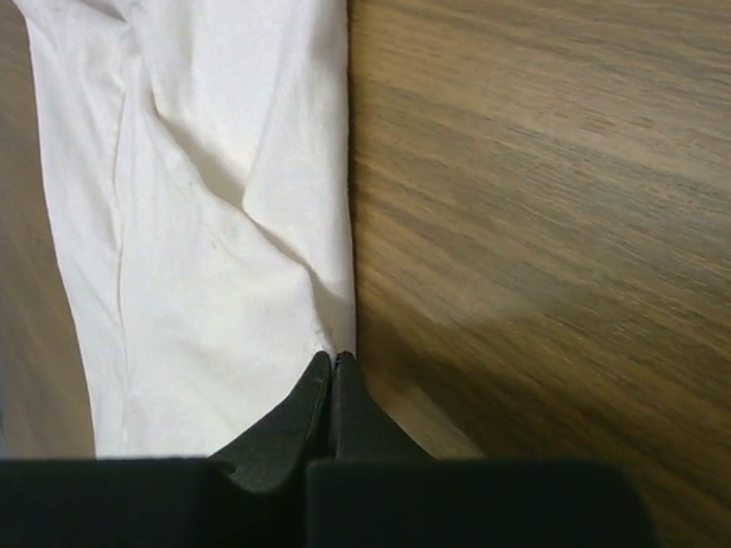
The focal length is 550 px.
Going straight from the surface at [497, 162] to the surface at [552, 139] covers 0.5 in.
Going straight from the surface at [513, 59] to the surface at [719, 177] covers 1.9 in.
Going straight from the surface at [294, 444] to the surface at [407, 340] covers 2.6 in.
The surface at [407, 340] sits 5.8 in from the camera.
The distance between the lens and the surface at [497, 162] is 4.8 in.
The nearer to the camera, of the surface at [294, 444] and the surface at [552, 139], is the surface at [294, 444].
